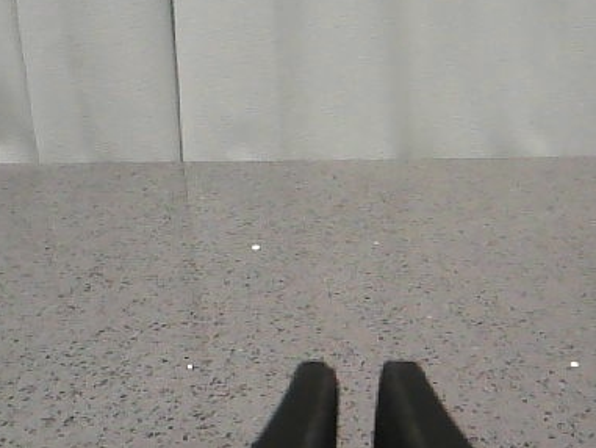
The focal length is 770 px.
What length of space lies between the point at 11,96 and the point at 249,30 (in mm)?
199

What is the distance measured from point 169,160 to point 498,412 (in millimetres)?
409

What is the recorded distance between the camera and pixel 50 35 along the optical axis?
23.79 inches

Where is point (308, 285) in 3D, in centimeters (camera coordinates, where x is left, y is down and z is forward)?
(-0.6, 3.2, 40.7)

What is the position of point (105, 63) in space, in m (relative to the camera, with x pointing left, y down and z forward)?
(0.149, -0.125, 0.611)

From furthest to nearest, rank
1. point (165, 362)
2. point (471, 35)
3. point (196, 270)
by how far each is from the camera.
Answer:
point (471, 35) → point (196, 270) → point (165, 362)

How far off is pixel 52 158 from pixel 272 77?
0.634ft

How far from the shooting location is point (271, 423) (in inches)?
3.69

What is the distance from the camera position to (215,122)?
62.4cm

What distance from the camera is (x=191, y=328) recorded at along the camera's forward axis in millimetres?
372

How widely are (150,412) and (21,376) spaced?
0.221 ft

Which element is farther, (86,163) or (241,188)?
(86,163)

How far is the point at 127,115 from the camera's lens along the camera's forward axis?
2.056 ft

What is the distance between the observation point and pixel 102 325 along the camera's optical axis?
1.249 feet

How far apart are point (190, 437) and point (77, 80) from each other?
40.0 centimetres

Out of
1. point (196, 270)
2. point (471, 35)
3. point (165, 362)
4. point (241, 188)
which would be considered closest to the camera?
point (165, 362)

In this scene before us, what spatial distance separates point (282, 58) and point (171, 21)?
0.292ft

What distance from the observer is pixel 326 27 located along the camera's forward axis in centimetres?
59.2

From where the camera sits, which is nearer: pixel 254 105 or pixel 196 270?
pixel 196 270

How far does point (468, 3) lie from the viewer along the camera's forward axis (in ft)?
1.96

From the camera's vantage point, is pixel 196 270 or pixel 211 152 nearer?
pixel 196 270

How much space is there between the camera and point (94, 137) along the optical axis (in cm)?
63.6

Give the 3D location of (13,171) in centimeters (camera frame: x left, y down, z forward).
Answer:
(22.3, -4.2, 63.0)
